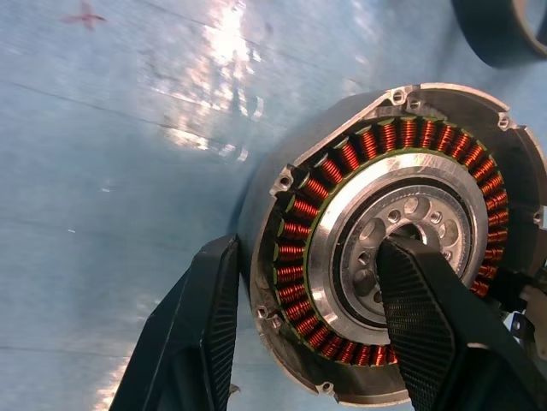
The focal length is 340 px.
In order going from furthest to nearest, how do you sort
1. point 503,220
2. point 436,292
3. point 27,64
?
point 503,220 > point 27,64 > point 436,292

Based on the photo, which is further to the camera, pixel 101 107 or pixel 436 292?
pixel 101 107

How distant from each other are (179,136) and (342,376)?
92 millimetres

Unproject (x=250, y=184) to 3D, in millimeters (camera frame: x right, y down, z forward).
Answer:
(-6, -6, 109)

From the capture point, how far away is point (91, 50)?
0.093m

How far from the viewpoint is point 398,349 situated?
0.083m

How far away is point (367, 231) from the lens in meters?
0.098

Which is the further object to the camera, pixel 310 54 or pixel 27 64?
pixel 310 54

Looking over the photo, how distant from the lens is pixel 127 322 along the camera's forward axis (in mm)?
110

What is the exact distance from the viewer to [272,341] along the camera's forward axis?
97mm

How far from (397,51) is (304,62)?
33 mm

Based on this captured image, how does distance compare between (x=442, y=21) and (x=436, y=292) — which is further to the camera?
(x=442, y=21)

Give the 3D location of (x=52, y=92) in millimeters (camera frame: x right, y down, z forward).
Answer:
(-60, -31, 92)

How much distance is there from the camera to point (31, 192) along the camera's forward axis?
3.69 inches

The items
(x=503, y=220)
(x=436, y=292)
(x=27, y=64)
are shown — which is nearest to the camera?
(x=436, y=292)

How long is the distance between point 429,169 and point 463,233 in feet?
0.086

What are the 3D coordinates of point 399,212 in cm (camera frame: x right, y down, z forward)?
(3.8, 0.2, 9.8)

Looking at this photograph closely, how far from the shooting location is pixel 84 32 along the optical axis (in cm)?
9.2

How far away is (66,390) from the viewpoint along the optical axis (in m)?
0.108

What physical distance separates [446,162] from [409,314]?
0.047 m

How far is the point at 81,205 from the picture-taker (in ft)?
0.324

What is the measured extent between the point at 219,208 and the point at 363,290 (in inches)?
2.04

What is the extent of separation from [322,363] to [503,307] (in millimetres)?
64
